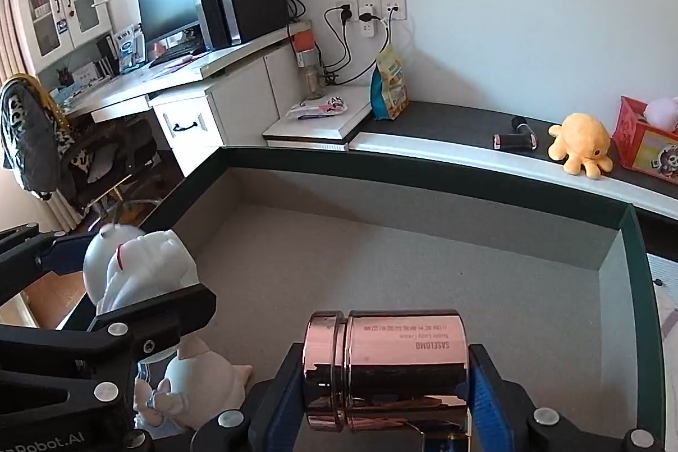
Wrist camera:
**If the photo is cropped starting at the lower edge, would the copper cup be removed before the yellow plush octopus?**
yes

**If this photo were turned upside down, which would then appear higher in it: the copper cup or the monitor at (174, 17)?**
the copper cup

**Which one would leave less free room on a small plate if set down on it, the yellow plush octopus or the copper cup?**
the yellow plush octopus

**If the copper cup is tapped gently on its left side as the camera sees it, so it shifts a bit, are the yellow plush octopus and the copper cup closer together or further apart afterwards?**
closer together

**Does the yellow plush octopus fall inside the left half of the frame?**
no

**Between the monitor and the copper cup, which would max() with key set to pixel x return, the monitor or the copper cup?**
the copper cup

